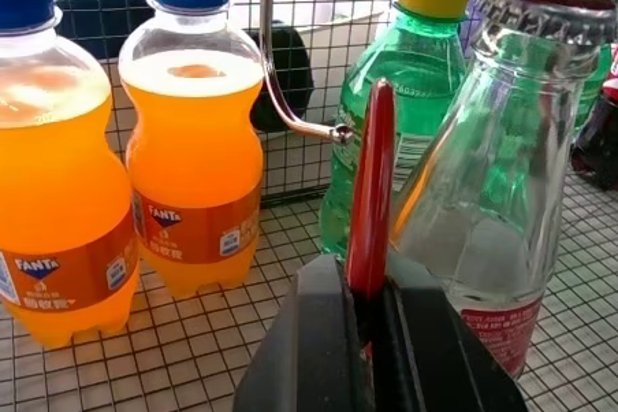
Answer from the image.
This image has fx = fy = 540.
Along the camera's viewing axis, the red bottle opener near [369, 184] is 8 cm out.
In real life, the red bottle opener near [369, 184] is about 3 cm long.
